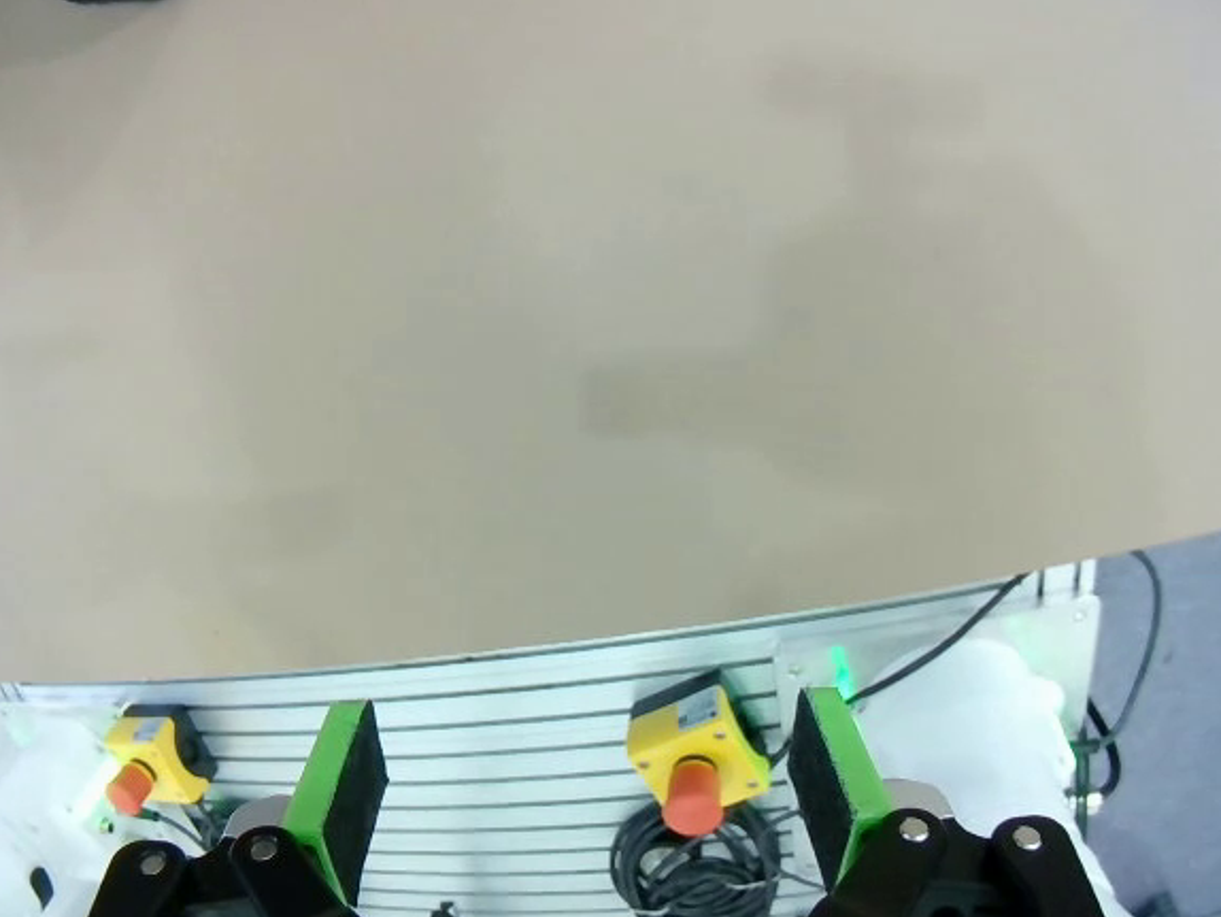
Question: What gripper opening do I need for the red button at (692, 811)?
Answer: 0.033 m.

